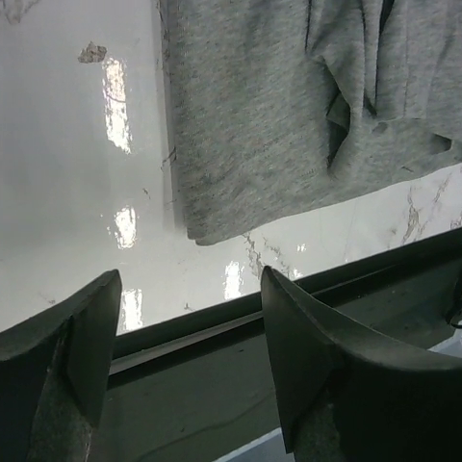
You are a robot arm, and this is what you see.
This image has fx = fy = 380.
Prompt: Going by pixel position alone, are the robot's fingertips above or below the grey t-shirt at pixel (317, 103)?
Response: below

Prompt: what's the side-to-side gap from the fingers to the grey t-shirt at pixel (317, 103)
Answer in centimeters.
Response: 6.7 cm right

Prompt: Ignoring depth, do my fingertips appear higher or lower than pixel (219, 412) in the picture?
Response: higher

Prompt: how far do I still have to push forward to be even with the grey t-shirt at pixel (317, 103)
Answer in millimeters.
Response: around 97 mm

